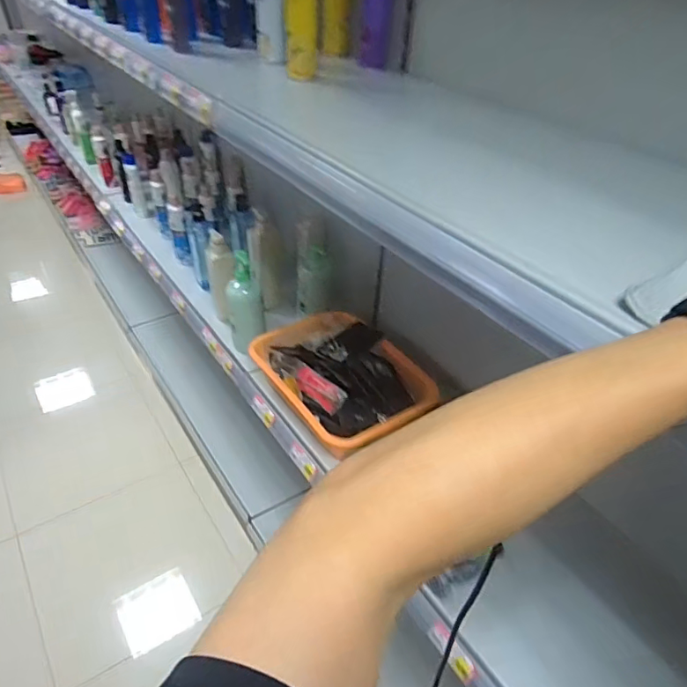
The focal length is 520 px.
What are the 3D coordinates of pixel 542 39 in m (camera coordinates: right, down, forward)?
(0.271, -0.412, 0.782)

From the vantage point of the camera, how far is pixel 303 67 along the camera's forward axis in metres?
0.994

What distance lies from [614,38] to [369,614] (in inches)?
29.62

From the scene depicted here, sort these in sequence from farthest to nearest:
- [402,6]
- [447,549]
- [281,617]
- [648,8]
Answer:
[402,6] → [648,8] → [447,549] → [281,617]

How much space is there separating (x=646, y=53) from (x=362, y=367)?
0.688 m

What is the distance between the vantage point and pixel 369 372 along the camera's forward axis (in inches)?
44.30

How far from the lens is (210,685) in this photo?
0.597 feet

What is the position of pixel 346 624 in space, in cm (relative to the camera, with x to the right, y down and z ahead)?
(0.1, 11.7, 20.4)

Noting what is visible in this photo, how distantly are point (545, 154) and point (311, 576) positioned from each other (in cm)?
75.6

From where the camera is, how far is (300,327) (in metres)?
1.268

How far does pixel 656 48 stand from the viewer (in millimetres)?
651

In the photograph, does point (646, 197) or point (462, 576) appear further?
point (462, 576)

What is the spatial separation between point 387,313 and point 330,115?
51.8cm

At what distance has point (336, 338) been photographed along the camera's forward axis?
1228 millimetres

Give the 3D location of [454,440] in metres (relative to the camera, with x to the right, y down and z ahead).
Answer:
(0.050, 0.046, 0.238)

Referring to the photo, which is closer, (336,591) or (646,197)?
(336,591)

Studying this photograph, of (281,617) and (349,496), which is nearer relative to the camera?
(281,617)

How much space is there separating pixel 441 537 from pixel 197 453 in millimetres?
1791

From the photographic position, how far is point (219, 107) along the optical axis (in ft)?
2.889

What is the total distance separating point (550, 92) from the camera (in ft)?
2.573

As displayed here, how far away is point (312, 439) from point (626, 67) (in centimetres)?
76.0

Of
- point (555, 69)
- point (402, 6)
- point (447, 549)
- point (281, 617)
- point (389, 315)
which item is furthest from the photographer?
point (389, 315)

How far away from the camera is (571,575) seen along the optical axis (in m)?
0.851
